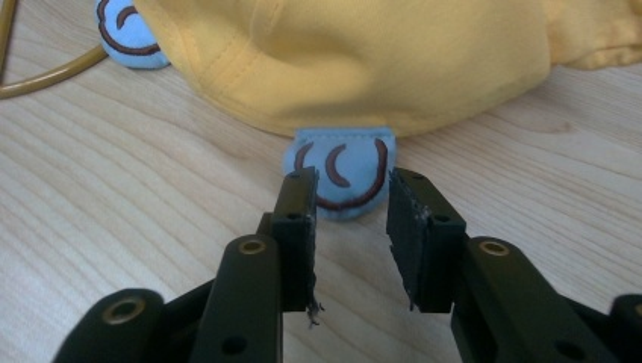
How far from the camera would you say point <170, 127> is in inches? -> 6.0 in
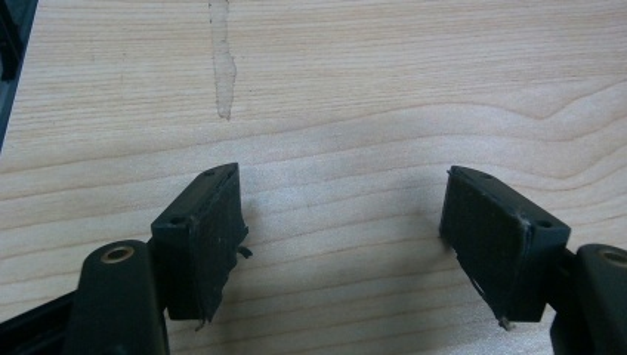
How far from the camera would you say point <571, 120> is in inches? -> 5.8 in
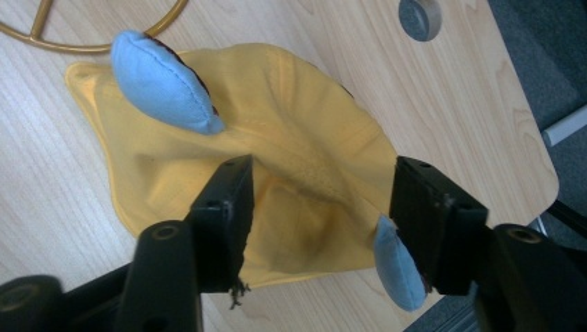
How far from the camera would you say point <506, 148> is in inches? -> 12.6 in
